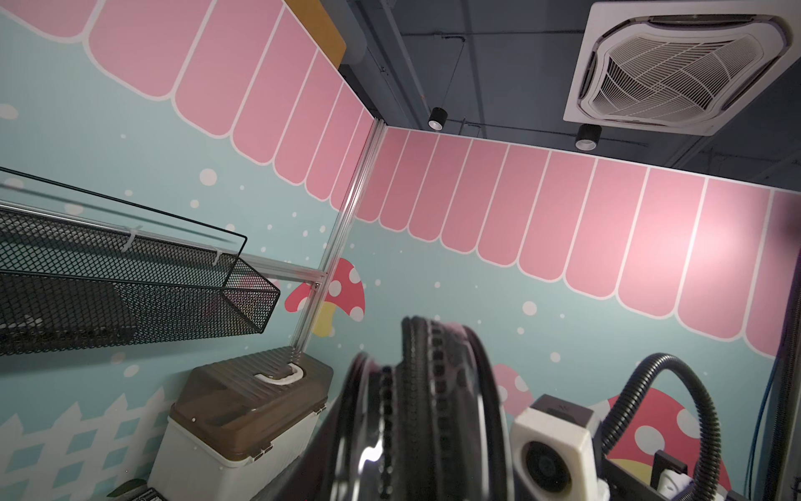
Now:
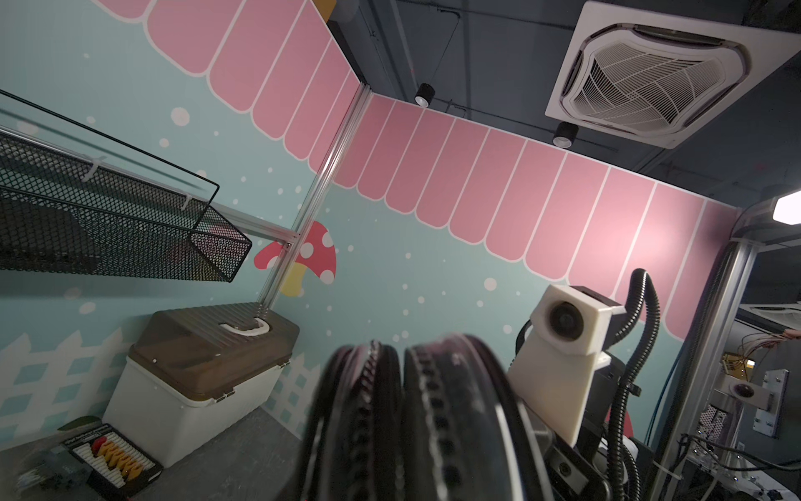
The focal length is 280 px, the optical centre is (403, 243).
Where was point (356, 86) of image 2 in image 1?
[370, 122]
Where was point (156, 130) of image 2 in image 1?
[187, 193]
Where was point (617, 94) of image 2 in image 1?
[640, 88]
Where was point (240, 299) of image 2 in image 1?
[274, 345]
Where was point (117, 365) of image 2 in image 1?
[160, 424]
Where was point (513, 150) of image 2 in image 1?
[537, 163]
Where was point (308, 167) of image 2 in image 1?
[331, 206]
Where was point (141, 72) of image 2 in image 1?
[171, 142]
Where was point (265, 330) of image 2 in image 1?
[299, 376]
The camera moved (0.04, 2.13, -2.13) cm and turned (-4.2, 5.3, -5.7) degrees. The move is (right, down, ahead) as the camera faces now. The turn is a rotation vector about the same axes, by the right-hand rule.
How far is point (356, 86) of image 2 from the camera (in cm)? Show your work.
Same point in image 1: (370, 122)
Lens distortion: small, but non-square pixels can throw off triangulation
Depth ≈ 89.9 cm
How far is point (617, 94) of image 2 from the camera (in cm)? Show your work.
Same point in image 1: (640, 88)
Lens distortion: small, but non-square pixels can throw off triangulation
Depth ≈ 194.1 cm
